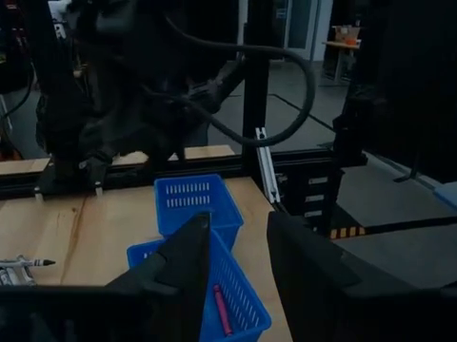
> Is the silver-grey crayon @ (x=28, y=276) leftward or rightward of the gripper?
left
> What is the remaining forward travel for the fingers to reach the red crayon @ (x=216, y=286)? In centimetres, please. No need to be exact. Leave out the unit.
21
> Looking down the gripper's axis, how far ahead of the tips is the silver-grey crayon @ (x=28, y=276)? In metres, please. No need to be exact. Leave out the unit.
0.22
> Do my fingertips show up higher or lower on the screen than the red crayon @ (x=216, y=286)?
higher
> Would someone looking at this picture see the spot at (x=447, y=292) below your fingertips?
yes
